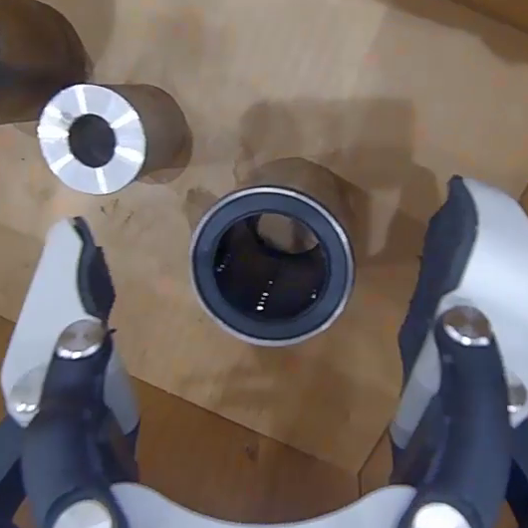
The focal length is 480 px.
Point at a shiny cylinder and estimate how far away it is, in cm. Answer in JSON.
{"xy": [103, 140], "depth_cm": 16.9}
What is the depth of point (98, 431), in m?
0.075
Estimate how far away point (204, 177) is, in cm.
21.1
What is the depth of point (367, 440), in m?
0.235
